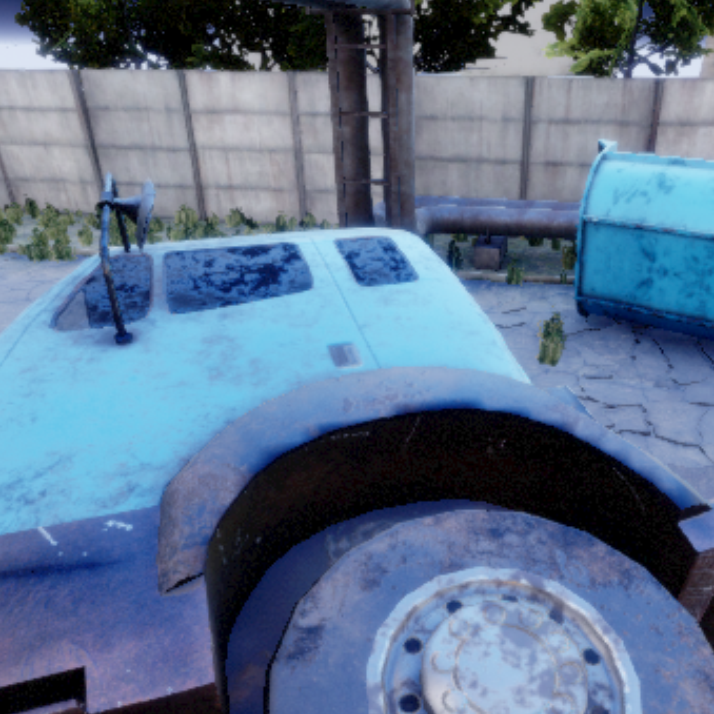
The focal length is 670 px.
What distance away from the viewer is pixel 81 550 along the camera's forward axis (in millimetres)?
2069

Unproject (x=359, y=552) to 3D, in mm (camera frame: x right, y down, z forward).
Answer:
(18, 628, 2121)

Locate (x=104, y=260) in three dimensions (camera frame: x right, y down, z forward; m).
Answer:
(-0.98, -0.37, 2.89)

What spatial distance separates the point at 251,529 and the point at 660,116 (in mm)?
15832

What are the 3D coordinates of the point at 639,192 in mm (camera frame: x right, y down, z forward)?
(4269, -2439, 9772)

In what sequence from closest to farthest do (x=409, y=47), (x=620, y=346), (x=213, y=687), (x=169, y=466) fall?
(x=213, y=687), (x=169, y=466), (x=620, y=346), (x=409, y=47)

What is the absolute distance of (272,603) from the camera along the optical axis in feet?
7.97

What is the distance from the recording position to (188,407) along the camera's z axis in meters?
2.63

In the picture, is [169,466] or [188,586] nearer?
[188,586]

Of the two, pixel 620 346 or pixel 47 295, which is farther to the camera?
pixel 620 346

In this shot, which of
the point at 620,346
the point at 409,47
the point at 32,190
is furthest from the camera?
the point at 32,190

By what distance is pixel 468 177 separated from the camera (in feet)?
55.2

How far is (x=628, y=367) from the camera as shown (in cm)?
966

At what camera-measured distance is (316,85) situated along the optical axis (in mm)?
17173

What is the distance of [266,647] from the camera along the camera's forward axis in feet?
7.48

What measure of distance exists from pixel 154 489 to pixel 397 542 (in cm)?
80

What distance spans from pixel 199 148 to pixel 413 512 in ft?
57.7

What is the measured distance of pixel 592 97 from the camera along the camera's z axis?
15173mm

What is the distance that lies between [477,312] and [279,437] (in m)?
1.33

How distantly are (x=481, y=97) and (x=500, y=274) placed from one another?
489 cm

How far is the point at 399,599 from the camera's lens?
1.97 meters

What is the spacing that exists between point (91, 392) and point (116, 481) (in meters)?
0.54

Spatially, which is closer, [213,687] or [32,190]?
[213,687]
